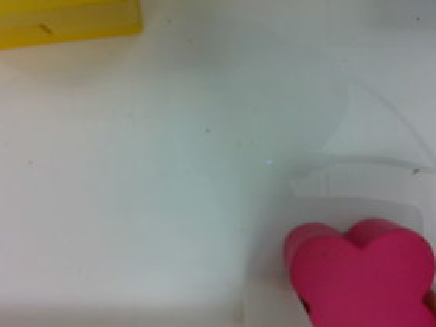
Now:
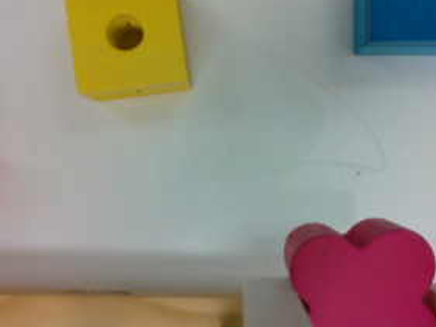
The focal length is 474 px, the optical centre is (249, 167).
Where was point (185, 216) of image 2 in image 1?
[133, 241]
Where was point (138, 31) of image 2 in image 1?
out of view
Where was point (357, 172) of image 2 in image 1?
[409, 169]
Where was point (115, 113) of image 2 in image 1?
[13, 71]
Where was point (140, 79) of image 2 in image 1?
[40, 1]
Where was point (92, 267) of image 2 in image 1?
out of view
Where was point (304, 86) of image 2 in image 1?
[326, 29]
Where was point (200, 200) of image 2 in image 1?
[158, 215]
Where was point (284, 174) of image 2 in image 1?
[294, 172]
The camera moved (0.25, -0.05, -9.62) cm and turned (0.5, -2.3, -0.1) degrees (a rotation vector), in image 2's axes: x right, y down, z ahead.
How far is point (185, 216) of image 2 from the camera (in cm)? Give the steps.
Match in image 1: (133, 241)
Lens distortion: small
With the camera's turn undone = (133, 241) rotated by (-0.5, 2.3, 0.1) degrees = (153, 244)
Parallax in x = 153 - 185 = -32 px
Pixels from centre = 153 - 249 = -96 px
Depth = (focal length * move right - pixels from centre * move ahead) / parallax = (474 * 0.25 - (-96) * (-9.62)) / (-32) = (118.5 - 923.52) / (-32) = -805.02 / (-32) = 25.2 cm
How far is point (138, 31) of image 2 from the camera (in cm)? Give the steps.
Match in image 1: out of view, so can't triangulate
Estimated depth: about 23.4 cm
